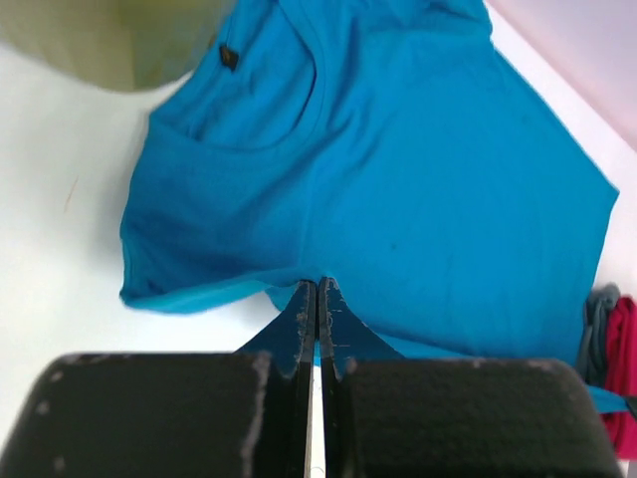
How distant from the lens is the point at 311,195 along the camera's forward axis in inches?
13.29

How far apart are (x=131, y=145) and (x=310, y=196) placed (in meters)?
0.143

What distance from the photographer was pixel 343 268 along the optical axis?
14.02 inches

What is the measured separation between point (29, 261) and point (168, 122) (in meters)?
0.131

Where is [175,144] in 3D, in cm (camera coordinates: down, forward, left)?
(-6.7, 28.4, 10.5)

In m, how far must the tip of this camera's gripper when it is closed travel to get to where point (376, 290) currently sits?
0.235

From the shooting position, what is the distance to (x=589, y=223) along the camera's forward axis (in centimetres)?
56.1

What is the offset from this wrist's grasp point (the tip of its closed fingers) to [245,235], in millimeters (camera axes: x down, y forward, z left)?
(-19, 157, 56)

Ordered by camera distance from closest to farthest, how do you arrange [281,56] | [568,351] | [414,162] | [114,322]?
[114,322] < [281,56] < [414,162] < [568,351]

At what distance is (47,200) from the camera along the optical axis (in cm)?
25.1

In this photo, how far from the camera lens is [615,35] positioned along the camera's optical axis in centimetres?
45.1

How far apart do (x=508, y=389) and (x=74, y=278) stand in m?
0.289

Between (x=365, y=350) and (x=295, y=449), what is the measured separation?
0.082ft

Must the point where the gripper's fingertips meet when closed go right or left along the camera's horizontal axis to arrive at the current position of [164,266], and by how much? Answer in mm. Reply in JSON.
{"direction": "left", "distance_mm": 108}

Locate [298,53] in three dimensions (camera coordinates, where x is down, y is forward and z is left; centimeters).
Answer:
(-15.7, 33.2, 1.8)

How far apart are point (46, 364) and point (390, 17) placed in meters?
0.407

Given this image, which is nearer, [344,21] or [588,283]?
[344,21]

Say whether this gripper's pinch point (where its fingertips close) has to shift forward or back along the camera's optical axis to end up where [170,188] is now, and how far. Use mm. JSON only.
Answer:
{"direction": "forward", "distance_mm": 130}

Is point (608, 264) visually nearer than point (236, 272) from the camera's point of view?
No

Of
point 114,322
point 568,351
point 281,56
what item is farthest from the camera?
point 568,351

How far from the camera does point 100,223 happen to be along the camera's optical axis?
0.871 ft

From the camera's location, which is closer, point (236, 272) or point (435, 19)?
point (236, 272)

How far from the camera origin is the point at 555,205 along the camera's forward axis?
520mm

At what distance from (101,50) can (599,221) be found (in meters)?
0.657

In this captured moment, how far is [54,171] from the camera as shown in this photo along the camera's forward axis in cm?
25.3

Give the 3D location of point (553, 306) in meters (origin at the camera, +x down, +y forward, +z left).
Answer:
(0.094, 0.517, -0.318)

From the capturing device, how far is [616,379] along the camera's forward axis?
1.661 feet
